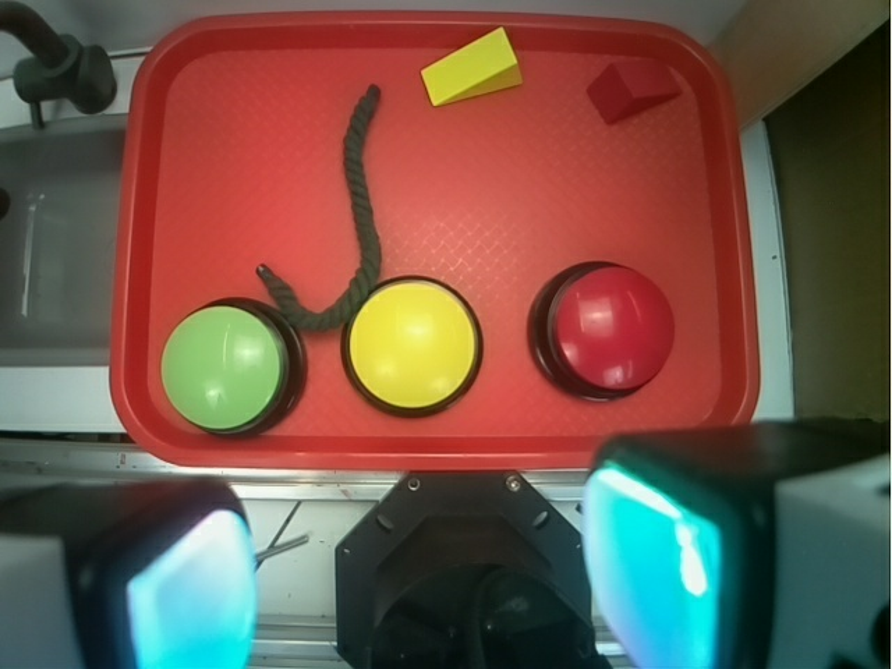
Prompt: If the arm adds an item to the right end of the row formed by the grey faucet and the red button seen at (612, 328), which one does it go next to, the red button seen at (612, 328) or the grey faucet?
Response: The red button

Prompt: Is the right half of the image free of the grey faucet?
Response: Yes

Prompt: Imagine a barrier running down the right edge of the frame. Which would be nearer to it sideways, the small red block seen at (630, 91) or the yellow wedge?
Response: The small red block

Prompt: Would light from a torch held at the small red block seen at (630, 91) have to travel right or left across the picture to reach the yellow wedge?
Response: Left

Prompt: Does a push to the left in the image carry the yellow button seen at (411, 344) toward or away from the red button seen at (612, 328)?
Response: Away from

